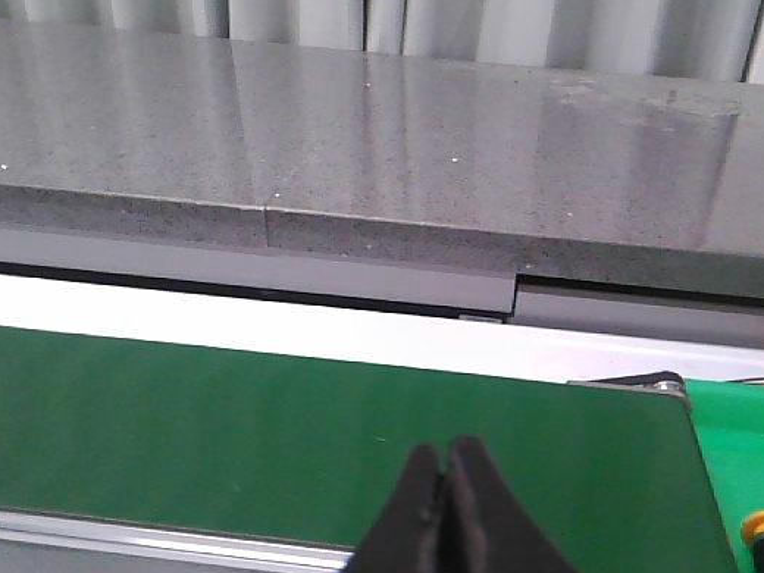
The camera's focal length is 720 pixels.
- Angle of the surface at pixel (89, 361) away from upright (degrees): 90
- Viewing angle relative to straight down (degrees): 58
